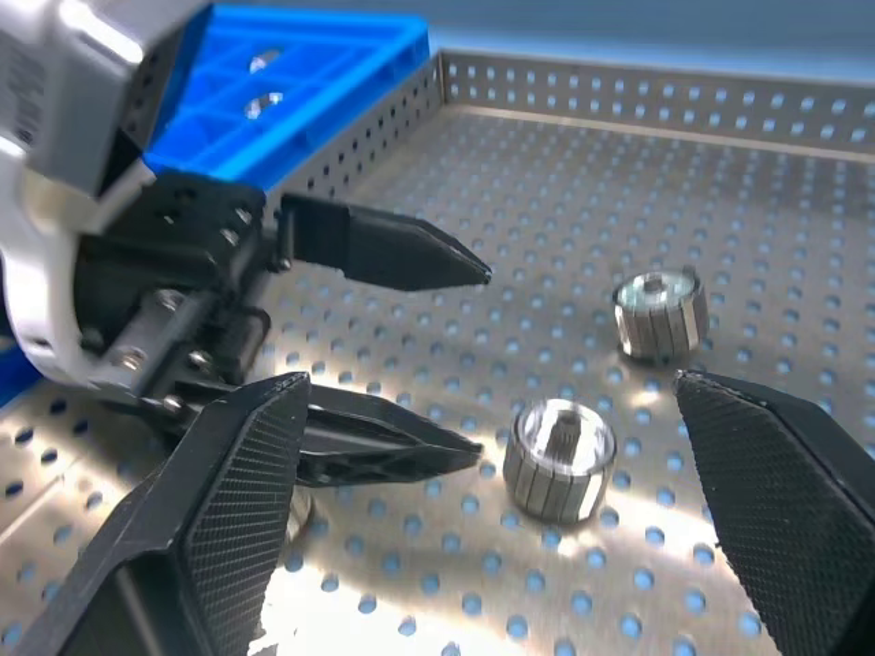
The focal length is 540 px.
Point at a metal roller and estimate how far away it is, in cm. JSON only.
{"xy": [561, 450], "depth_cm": 18.5}
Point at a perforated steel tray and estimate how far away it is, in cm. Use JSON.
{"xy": [584, 192], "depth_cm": 35.4}
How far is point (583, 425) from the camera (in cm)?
19.5
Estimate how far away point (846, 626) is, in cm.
6.4
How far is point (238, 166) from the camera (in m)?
0.29
